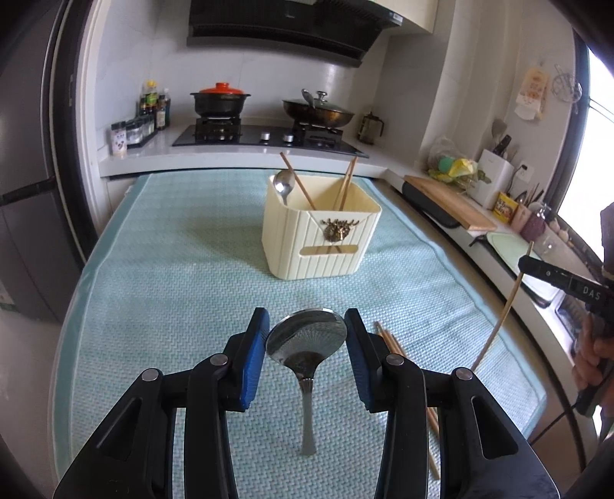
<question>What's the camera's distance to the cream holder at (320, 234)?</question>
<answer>~32.8 centimetres</answer>
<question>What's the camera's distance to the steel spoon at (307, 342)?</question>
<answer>~10.1 centimetres</answer>
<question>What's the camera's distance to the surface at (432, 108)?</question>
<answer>~79.0 centimetres</answer>
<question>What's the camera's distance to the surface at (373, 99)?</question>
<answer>~115.6 centimetres</answer>
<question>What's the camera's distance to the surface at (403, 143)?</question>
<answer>~100.6 centimetres</answer>
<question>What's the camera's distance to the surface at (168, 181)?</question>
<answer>~56.4 centimetres</answer>
